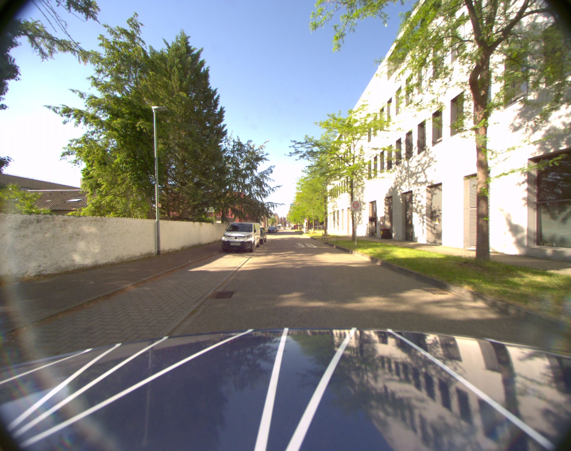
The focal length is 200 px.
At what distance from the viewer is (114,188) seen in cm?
1220

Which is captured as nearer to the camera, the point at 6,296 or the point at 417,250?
the point at 6,296

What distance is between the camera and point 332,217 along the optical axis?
141ft

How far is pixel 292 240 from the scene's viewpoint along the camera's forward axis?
77.4 feet

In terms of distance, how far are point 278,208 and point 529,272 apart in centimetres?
1992

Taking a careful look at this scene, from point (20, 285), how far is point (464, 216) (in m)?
18.4

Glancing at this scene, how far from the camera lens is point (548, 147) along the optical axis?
25.8ft

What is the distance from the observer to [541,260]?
813cm

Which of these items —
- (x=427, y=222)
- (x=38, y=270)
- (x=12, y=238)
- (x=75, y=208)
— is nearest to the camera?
(x=12, y=238)

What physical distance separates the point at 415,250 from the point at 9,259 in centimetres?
1601

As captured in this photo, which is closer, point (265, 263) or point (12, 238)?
point (12, 238)

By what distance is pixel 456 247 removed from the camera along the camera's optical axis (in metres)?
12.2

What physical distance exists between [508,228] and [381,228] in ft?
39.1

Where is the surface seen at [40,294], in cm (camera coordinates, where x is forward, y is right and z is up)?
(455, -557, -151)

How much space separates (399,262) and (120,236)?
1071 cm

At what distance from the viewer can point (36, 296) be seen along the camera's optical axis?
14.5 ft

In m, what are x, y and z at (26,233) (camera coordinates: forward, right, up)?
(5.29, -6.87, -0.16)

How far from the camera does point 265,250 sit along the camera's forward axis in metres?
14.1

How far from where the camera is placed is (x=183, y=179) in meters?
13.9

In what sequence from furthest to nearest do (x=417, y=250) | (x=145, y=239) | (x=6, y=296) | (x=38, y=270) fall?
(x=417, y=250) → (x=145, y=239) → (x=38, y=270) → (x=6, y=296)

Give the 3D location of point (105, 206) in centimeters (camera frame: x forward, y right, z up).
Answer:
(1112, -1006, 117)

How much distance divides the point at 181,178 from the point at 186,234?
13.5 ft

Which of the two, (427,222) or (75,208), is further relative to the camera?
(75,208)
